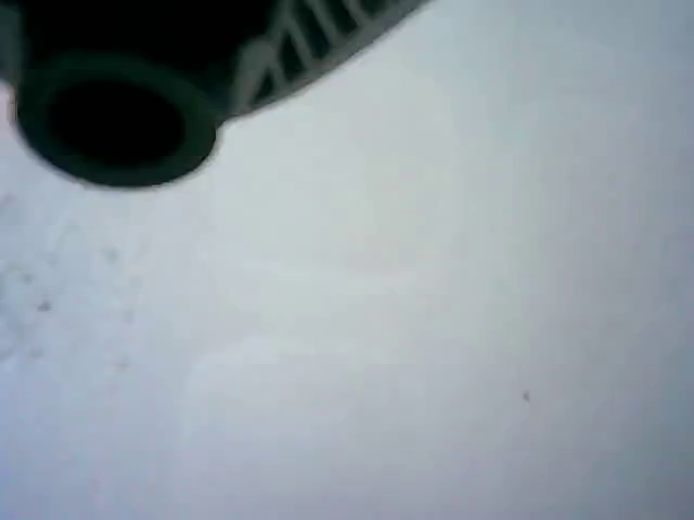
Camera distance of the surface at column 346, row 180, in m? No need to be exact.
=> 0.24 metres
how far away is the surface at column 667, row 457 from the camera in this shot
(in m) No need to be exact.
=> 0.26 metres
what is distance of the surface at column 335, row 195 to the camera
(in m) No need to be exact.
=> 0.25 metres
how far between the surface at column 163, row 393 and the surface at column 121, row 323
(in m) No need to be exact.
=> 0.04 metres
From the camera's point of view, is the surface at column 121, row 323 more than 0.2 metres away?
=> yes
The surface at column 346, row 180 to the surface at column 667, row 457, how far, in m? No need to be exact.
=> 0.23 metres
